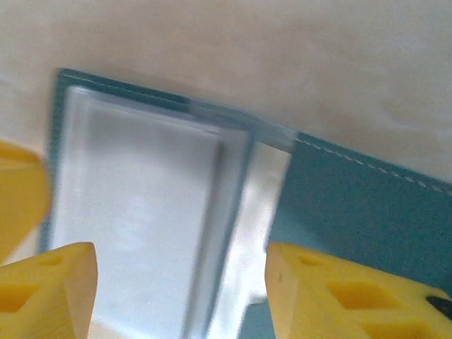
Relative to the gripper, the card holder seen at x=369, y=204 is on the right.
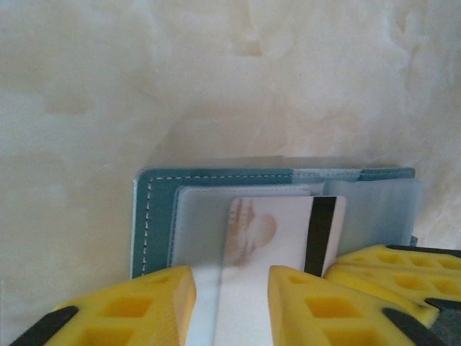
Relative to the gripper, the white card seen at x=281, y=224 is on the right.
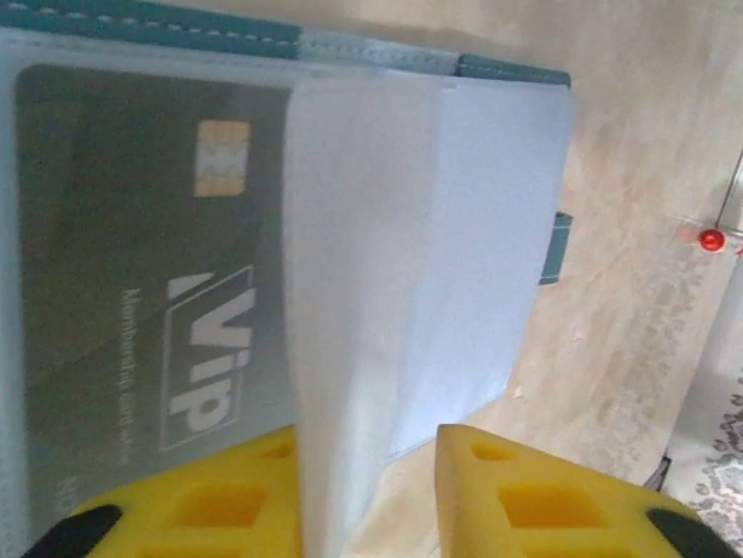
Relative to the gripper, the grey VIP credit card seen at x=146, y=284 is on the left.
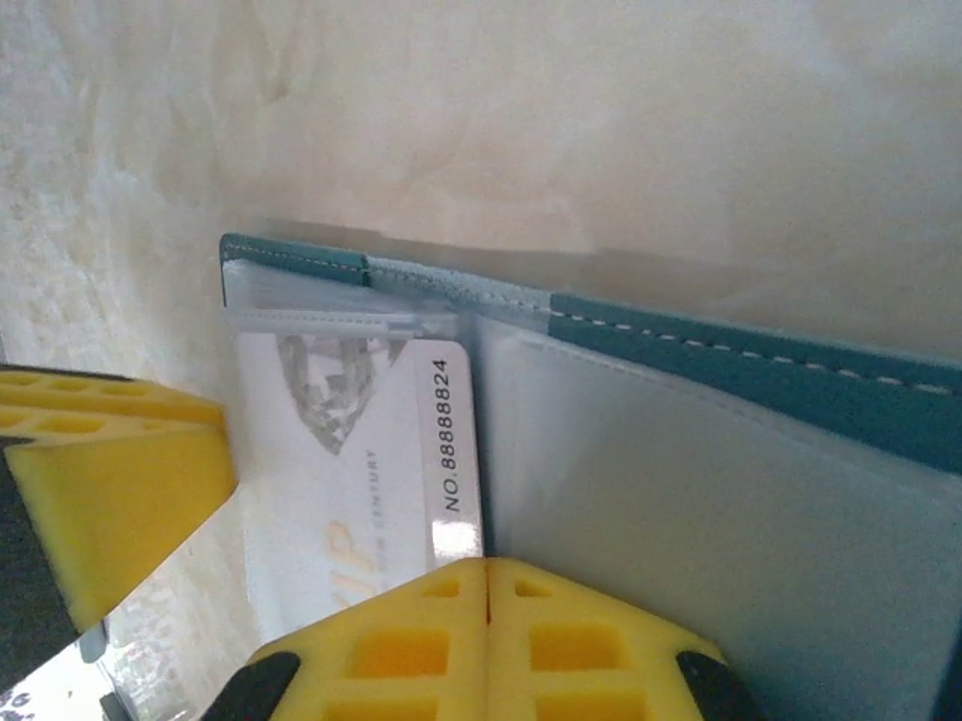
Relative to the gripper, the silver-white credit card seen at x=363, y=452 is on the left.
